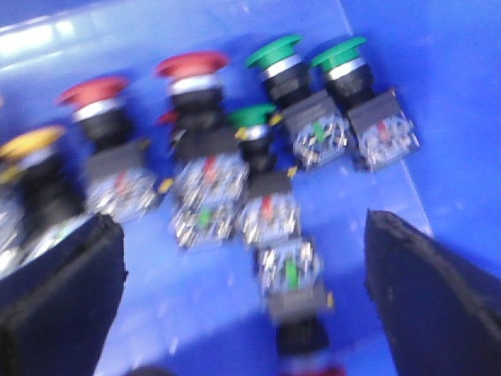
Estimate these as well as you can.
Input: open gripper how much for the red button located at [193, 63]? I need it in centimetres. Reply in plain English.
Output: 1.1 cm or so.
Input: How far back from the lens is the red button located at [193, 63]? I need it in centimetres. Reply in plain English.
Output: Its depth is about 21.8 cm.
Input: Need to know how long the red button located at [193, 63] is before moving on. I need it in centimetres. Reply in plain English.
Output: 3.7 cm end to end.
